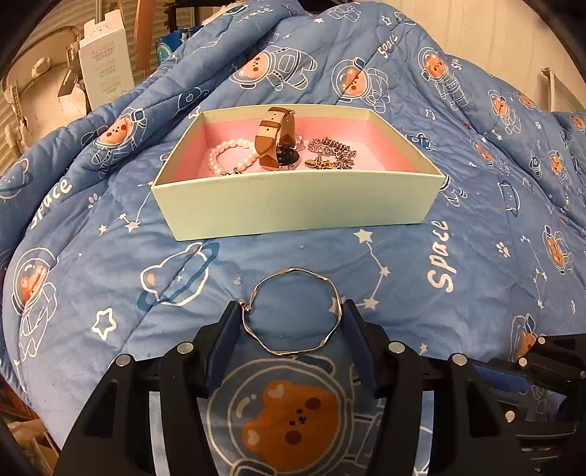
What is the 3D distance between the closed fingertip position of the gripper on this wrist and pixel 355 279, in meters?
0.041

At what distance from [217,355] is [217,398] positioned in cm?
3.2

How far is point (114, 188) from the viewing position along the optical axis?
0.577 ft

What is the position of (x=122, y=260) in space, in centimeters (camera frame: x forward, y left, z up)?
(12.7, 12.2, -1.0)

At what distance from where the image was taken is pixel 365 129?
236 mm

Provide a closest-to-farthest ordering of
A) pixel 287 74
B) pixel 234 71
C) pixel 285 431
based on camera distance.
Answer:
pixel 285 431, pixel 287 74, pixel 234 71

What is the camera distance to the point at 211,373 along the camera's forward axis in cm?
6.8

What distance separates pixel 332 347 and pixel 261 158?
0.533 ft

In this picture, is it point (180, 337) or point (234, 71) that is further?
point (234, 71)

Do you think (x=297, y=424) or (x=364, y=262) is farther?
(x=364, y=262)

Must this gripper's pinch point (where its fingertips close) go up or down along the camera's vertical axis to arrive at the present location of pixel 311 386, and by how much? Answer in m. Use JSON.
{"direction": "down", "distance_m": 0.032}

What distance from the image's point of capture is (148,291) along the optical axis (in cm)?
11.8

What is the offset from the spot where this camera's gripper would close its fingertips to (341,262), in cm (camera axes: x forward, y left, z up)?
(0.8, -3.1, 2.5)

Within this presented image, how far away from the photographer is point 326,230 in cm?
15.4

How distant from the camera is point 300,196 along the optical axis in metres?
0.130

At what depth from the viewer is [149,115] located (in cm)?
19.3

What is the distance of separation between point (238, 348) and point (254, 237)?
0.245 ft

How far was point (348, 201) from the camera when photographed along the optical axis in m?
0.138

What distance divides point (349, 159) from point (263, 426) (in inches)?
9.36

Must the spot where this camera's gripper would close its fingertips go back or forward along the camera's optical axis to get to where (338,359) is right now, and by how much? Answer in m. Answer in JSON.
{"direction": "back", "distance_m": 0.029}

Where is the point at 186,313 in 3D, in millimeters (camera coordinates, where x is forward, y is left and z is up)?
(113, 60, -38)

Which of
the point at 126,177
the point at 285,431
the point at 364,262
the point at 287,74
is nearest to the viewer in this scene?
the point at 285,431

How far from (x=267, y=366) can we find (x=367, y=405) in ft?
0.179

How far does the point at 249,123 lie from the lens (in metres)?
0.221

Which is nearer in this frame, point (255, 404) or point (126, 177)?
point (255, 404)

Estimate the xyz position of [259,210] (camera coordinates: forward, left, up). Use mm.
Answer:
(135, 20, 22)

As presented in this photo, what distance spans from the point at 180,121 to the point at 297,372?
313 millimetres
